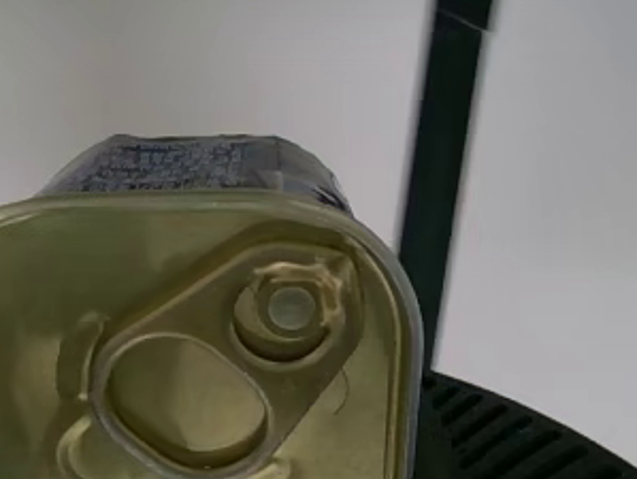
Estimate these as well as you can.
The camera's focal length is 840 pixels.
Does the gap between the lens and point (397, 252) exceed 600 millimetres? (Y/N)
N
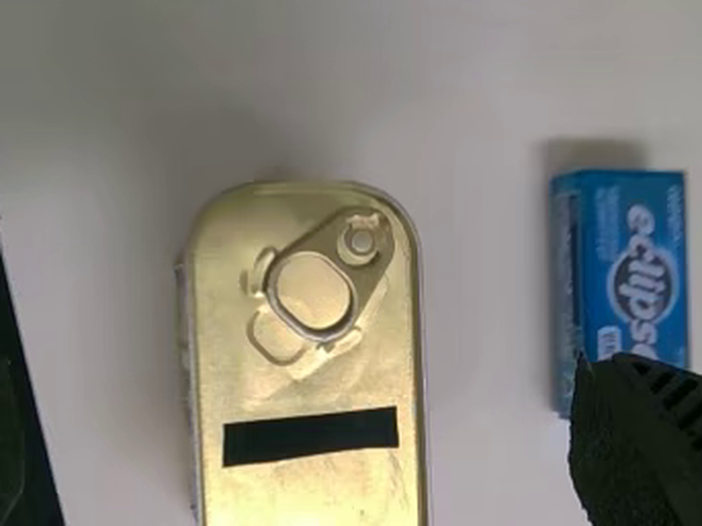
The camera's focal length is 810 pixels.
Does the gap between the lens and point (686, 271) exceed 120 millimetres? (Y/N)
Y
